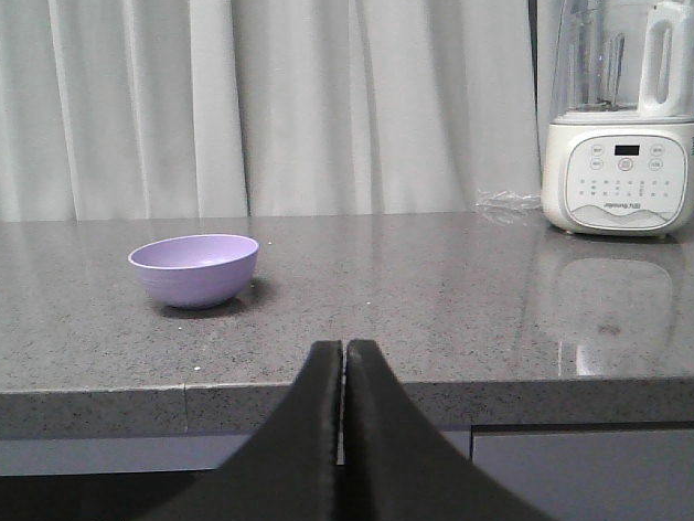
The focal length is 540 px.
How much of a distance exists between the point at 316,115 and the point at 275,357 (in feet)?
2.072

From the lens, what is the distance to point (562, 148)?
79.8 centimetres

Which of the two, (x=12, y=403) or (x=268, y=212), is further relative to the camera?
(x=268, y=212)

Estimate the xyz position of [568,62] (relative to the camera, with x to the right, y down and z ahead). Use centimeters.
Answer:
(36.0, -32.3, 89.5)

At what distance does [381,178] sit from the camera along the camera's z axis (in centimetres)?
104.3

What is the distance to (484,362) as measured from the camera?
1.489ft

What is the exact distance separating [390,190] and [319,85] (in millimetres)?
233

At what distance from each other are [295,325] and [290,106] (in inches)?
23.12

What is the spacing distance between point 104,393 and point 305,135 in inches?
26.86

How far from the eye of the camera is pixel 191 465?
46.9cm

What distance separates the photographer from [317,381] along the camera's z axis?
9.8 cm

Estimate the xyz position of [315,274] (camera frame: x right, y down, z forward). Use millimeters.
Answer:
(-40, 17, 691)

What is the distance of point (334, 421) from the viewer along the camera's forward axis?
8.9cm

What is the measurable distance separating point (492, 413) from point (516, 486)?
0.277ft

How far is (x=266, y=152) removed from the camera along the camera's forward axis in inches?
40.57

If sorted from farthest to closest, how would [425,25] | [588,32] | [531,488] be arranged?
[425,25], [588,32], [531,488]

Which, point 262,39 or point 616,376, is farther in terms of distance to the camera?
point 262,39

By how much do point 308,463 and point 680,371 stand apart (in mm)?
450

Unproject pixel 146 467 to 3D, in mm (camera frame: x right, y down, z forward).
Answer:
(-168, 173, 469)

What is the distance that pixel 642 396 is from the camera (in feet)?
1.416

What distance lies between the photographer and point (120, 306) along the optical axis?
0.600 metres

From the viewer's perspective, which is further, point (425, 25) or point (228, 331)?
point (425, 25)

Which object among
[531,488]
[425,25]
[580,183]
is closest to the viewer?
[531,488]
